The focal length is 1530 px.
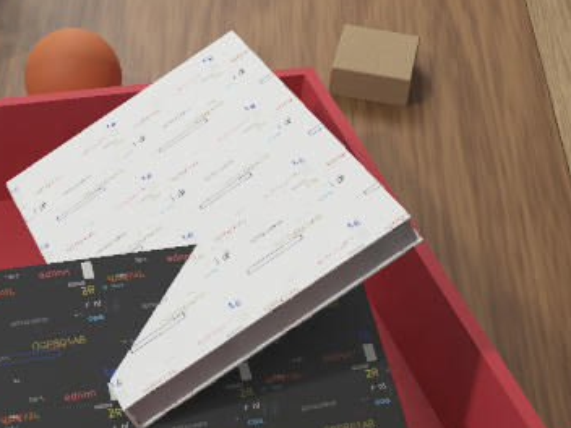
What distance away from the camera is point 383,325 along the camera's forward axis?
0.909 metres

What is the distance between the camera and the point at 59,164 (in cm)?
87.5

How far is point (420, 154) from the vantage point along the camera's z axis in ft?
3.482

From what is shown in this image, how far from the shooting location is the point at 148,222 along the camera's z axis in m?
0.796

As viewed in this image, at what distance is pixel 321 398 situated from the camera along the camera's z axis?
0.739m

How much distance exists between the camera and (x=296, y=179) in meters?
0.768

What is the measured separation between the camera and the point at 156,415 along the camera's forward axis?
0.710 metres
